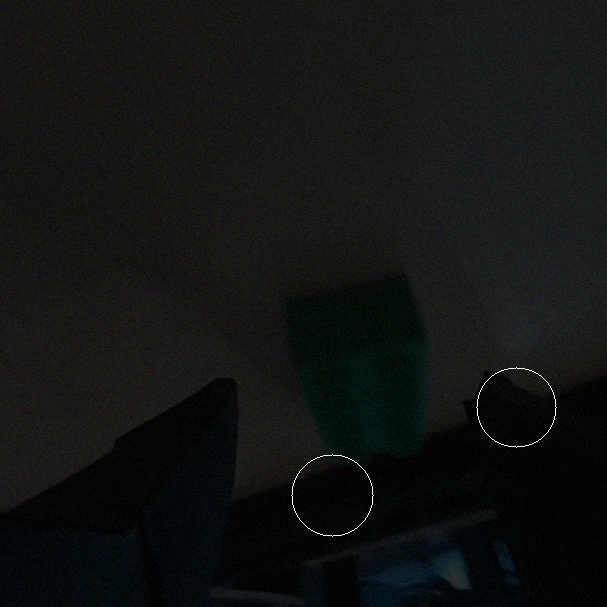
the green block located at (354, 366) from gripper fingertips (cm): 2.0
